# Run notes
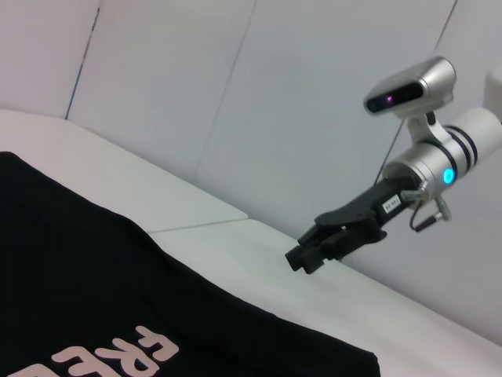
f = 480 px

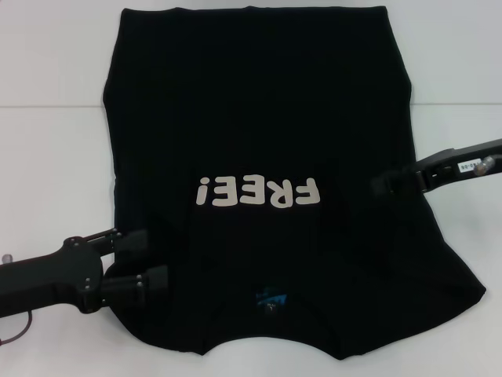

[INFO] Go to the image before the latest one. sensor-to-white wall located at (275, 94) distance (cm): 97.2
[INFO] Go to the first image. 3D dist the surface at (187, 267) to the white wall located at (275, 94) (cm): 49.0
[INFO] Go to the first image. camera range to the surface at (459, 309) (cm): 84.3
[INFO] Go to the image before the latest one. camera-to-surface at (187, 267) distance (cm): 60.1
